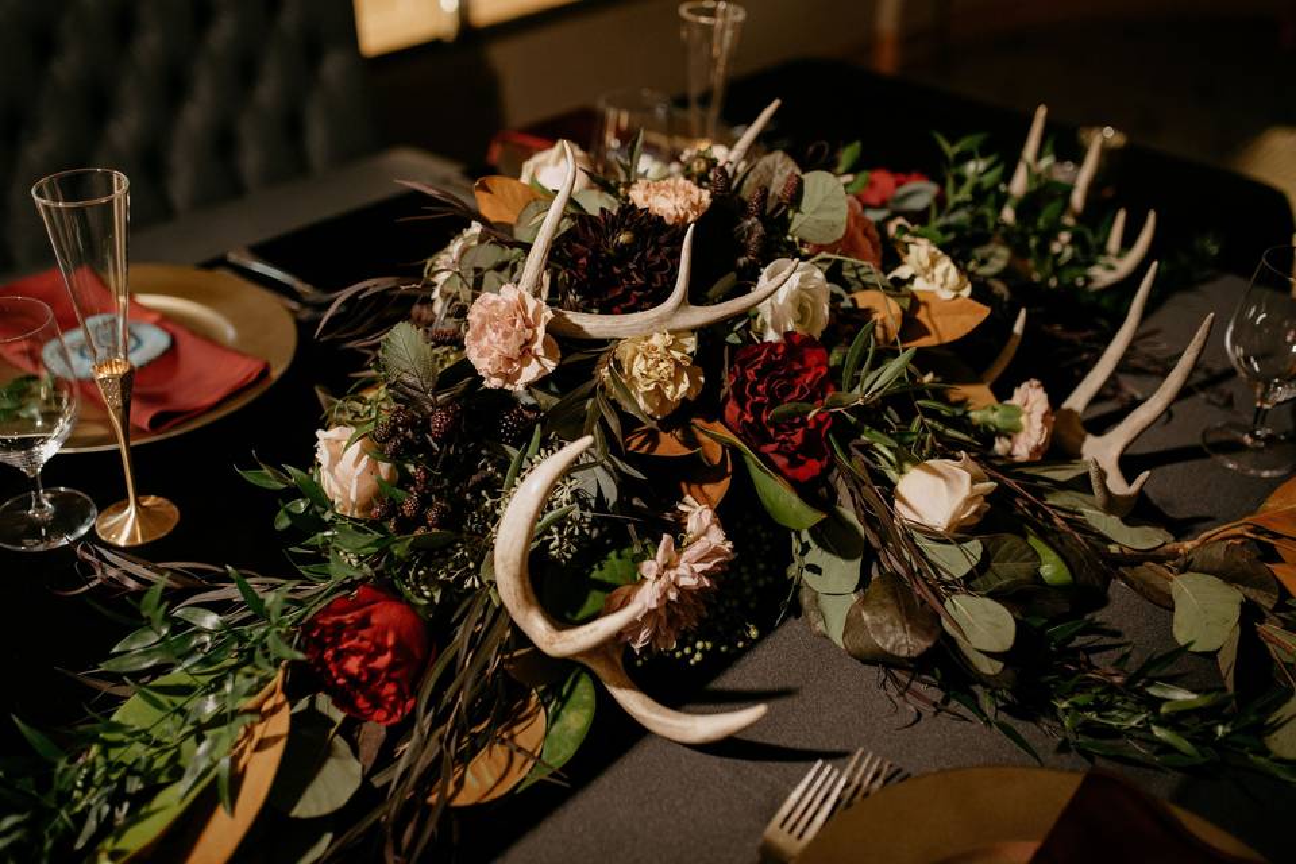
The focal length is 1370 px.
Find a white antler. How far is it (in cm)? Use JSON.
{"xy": [596, 631], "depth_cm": 66.0}
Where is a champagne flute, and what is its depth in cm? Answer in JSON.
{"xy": [104, 319], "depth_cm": 84.6}
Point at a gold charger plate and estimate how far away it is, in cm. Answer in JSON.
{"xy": [213, 321], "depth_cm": 102.1}
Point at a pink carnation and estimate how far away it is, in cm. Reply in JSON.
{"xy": [675, 582], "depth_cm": 69.8}
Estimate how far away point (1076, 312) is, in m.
1.035
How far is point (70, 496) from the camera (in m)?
0.851
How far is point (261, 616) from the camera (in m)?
0.674
